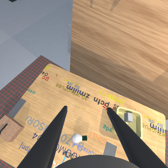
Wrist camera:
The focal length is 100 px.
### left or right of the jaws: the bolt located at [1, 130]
left

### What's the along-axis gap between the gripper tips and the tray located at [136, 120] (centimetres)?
22.0

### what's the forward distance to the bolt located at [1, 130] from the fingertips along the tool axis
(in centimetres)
11.4

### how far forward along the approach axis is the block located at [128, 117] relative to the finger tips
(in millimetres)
198

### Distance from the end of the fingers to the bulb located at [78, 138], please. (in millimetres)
226

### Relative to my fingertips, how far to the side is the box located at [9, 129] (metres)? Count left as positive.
0.235

